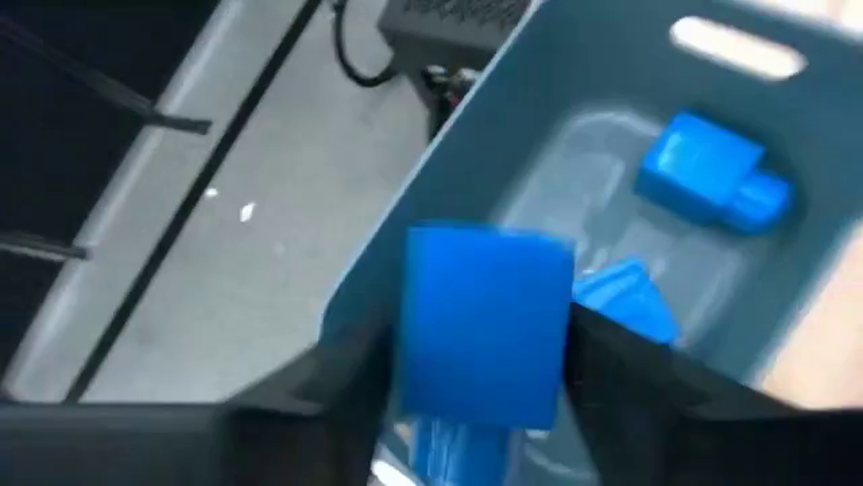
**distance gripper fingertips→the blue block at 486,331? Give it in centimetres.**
2.0 centimetres

